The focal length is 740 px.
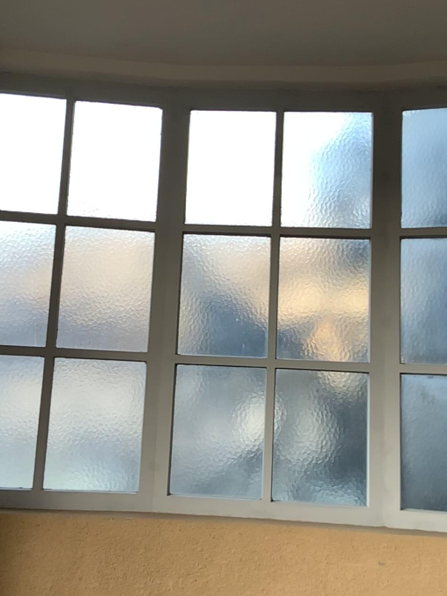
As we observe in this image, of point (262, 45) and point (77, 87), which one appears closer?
point (262, 45)

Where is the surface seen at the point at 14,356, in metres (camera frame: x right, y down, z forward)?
(-1.06, 0.30, 3.76)

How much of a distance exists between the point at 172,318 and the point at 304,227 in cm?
84

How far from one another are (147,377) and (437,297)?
1.52m

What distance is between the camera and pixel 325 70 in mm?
3803

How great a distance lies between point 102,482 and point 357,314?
1528mm

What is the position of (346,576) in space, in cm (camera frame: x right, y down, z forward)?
(56, 127, 340)

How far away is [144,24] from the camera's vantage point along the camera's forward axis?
136 inches

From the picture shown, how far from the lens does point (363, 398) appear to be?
369 centimetres

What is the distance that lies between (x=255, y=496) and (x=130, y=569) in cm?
69

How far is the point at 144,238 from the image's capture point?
154 inches

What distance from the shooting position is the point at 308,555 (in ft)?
11.3

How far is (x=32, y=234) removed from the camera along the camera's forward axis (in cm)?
388

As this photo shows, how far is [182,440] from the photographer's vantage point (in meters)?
3.75

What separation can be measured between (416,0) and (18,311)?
2401 millimetres

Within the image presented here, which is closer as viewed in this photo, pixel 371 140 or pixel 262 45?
pixel 262 45

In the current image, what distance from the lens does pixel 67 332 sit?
12.5ft

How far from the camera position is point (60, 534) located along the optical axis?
349cm

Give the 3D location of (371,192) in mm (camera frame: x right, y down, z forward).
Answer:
(771, -551, 3854)

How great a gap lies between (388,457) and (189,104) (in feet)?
6.91
